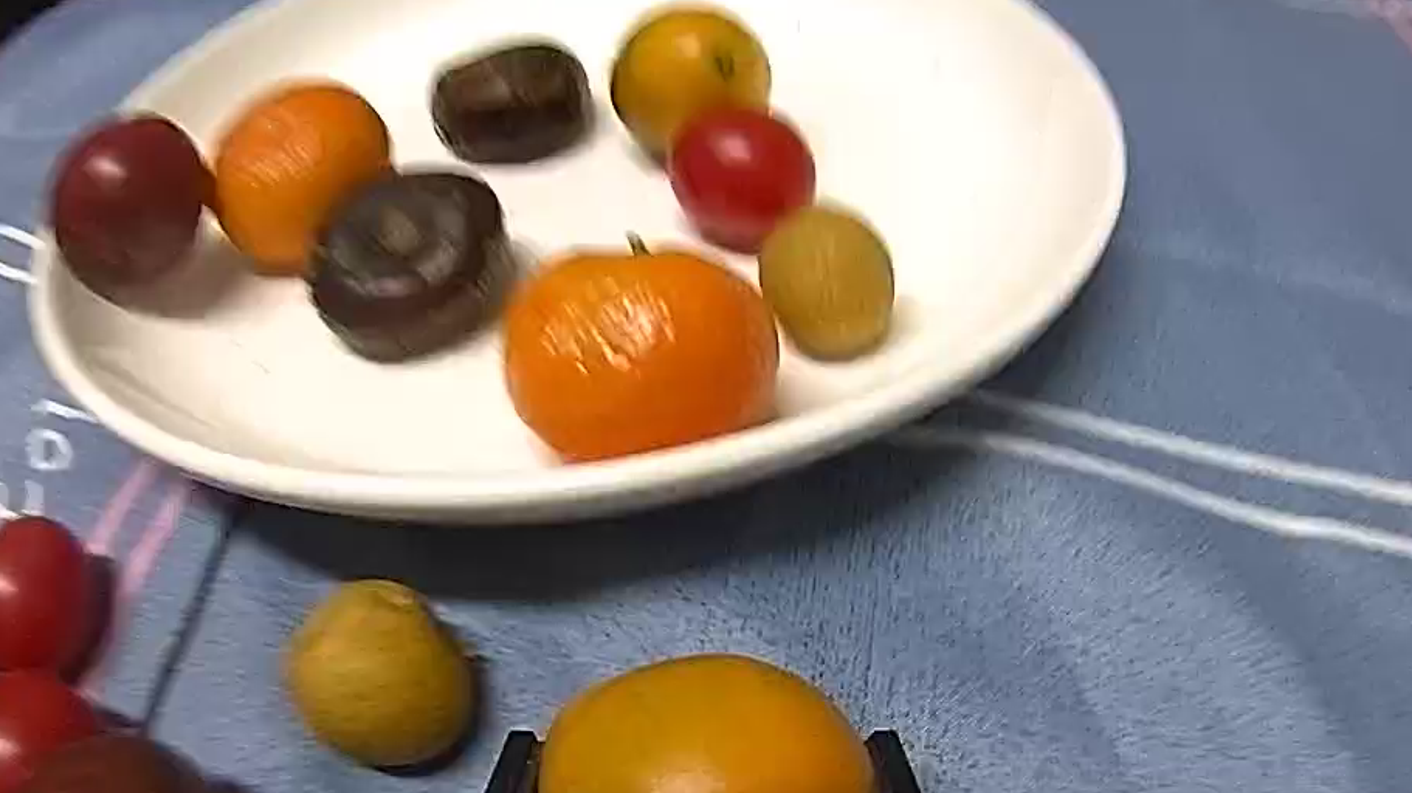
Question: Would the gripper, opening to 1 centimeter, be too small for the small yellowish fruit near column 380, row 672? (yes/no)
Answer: Yes.

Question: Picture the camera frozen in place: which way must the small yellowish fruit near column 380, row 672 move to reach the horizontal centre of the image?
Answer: Right.

